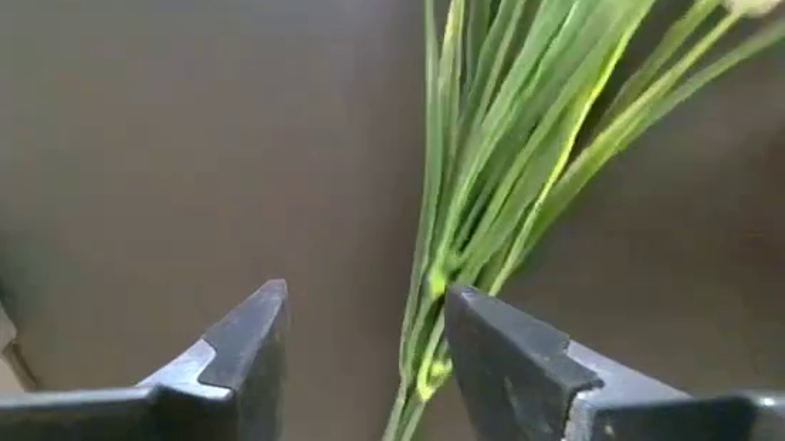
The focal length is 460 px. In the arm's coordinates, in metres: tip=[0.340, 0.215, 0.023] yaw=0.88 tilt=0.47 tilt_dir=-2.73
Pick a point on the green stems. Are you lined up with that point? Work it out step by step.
Green stems: pixel (433, 294)
Where the gripper would land: (411, 277)
Offset right in the image ≈ 0.010 m
Offset up in the image ≈ 0.002 m
Image right, in the arm's axes = (cos(yaw), sin(yaw)) = (cos(0.88), sin(0.88)) = (0.637, 0.771)
Image up, in the arm's axes = (-sin(yaw), cos(yaw)) = (-0.771, 0.637)
Move = offset right * image right + offset up * image up = 0.010 * (0.637, 0.771) + 0.002 * (-0.771, 0.637) = (0.005, 0.009) m
Goal = tip + move = (0.340, 0.215) + (0.005, 0.009) = (0.345, 0.224) m
Length of the move = sqrt(0.005^2 + 0.009^2) = 0.010 m
Lined up (within 0.02 m)? 0.010 < 0.02, so yes
